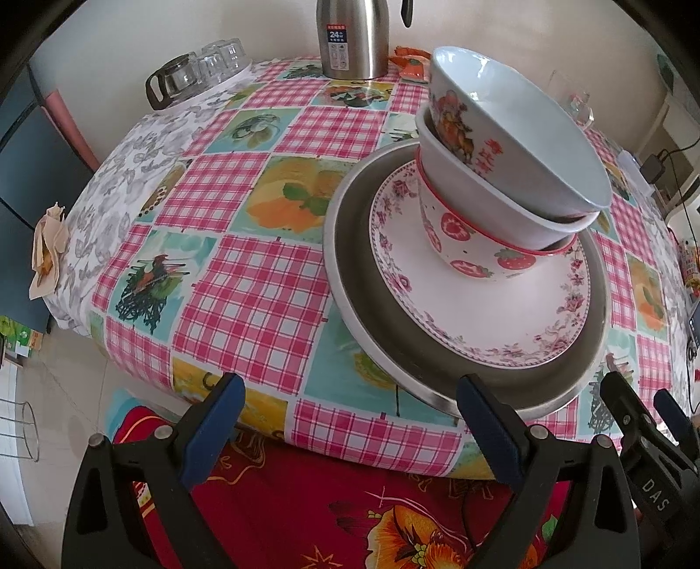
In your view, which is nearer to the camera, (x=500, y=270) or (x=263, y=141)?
(x=500, y=270)

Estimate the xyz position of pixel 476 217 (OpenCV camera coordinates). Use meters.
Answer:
(0.060, -0.039, 0.112)

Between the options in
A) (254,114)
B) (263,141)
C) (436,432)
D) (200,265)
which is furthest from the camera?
(254,114)

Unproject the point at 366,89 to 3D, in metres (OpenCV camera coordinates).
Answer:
(0.029, -0.348, 0.341)

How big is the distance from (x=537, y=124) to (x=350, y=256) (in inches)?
5.95

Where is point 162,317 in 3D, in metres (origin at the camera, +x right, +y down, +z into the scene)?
(-0.174, 0.015, 0.208)

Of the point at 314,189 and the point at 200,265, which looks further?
the point at 314,189

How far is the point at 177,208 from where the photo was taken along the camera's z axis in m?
0.265

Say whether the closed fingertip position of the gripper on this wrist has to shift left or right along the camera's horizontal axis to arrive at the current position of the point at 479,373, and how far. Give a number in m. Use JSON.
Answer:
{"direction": "right", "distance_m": 0.071}

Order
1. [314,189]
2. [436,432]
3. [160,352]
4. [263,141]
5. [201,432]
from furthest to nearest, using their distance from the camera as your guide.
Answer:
[263,141], [314,189], [160,352], [436,432], [201,432]

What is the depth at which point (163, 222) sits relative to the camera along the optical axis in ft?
0.851

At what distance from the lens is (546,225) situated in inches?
3.32

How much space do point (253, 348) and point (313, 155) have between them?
0.225 m

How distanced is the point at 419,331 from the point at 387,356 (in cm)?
2.2

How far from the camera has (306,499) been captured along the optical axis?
165 mm

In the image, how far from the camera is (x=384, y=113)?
309 mm

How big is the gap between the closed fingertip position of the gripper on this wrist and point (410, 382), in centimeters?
3.2

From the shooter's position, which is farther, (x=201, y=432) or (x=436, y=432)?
(x=436, y=432)

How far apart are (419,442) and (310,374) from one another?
0.094 m

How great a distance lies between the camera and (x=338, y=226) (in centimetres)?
16.7

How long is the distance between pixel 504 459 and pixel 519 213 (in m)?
0.092

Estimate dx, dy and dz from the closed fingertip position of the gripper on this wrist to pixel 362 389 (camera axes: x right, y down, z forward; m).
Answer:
(0.010, 0.028, 0.052)

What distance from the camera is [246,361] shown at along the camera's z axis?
192 mm

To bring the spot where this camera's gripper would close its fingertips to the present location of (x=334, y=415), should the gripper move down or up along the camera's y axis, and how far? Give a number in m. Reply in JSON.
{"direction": "down", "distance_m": 0.046}

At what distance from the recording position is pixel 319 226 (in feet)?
0.785

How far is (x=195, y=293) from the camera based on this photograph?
218 millimetres

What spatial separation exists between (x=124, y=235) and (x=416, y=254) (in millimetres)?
366
